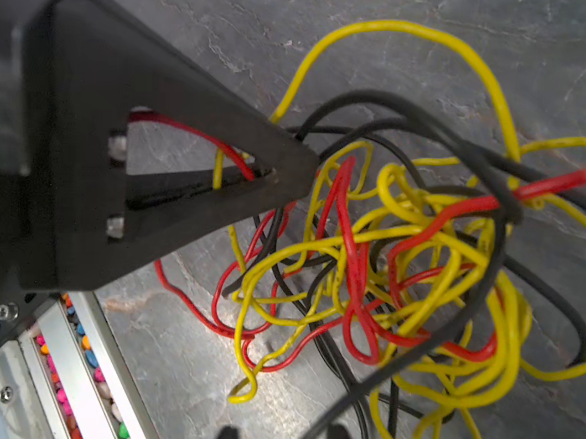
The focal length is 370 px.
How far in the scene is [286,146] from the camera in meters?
0.118

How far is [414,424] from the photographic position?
17.5 centimetres

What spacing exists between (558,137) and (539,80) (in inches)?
1.19

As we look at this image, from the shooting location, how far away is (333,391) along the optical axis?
0.614 ft

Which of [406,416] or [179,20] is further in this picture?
[179,20]

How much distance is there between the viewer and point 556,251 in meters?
0.175

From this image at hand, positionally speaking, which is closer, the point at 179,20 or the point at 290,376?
the point at 290,376

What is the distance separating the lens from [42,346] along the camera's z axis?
250 millimetres

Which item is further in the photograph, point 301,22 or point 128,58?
point 301,22

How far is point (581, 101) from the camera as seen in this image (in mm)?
187

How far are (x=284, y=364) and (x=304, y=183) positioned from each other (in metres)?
0.107

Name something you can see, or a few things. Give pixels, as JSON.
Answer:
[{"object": "thin black cable", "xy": [319, 424]}]

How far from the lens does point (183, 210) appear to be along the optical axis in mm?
114

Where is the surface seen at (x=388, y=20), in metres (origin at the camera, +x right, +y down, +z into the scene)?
(0.056, -0.109, 0.225)

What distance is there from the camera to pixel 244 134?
109mm

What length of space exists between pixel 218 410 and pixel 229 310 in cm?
5.1

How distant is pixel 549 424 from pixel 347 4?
0.233m

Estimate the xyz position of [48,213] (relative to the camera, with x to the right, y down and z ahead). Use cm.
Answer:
(-6.0, -0.1, 9.0)
